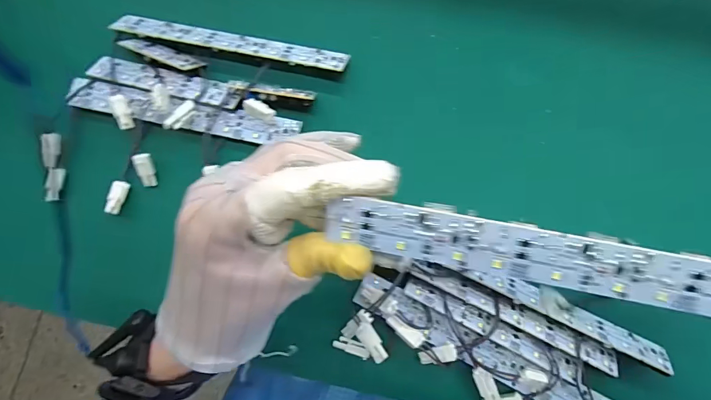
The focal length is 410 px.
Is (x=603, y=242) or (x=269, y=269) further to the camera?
(x=269, y=269)

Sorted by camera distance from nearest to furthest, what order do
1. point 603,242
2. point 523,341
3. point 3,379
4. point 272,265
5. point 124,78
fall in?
1. point 603,242
2. point 272,265
3. point 523,341
4. point 124,78
5. point 3,379

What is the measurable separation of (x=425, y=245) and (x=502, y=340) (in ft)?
0.47

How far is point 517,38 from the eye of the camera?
1.138ft

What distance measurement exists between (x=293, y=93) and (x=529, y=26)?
8.00 inches

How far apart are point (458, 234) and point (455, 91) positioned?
23.0cm

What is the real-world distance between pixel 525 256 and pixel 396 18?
0.865 feet

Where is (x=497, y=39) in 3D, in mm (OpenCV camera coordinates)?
(121, -137, 351)

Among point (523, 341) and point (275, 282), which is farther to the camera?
point (523, 341)

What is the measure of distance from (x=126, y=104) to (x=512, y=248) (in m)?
0.32

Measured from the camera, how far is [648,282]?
0.15 meters

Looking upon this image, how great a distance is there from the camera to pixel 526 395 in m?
0.27

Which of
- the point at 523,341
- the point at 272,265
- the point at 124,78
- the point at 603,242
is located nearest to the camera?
the point at 603,242

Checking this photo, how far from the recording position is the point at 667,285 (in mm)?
154

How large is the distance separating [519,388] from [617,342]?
7.1cm

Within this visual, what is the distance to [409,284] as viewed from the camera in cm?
28.8

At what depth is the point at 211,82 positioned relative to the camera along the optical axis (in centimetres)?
34.0

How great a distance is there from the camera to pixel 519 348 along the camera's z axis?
0.884ft

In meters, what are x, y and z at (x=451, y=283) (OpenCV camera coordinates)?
(0.067, 0.059, 0.283)

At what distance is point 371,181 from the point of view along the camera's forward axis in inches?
6.48

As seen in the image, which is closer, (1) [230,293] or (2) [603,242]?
(2) [603,242]

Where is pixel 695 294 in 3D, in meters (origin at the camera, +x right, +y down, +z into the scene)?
(0.132, 0.036, 0.152)

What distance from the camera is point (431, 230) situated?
0.551 feet
